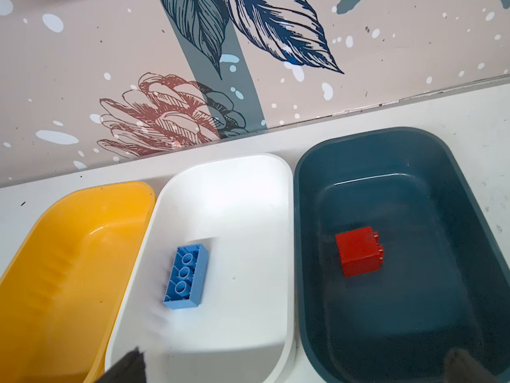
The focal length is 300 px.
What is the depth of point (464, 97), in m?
0.447
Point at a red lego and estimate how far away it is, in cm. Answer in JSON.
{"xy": [360, 251], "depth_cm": 29.6}
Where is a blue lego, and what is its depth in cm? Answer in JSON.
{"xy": [186, 276], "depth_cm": 33.0}
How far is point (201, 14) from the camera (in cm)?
40.8
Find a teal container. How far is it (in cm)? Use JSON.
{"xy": [403, 336], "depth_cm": 27.2}
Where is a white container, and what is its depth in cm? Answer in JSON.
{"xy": [240, 347], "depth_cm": 29.5}
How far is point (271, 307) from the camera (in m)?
0.312
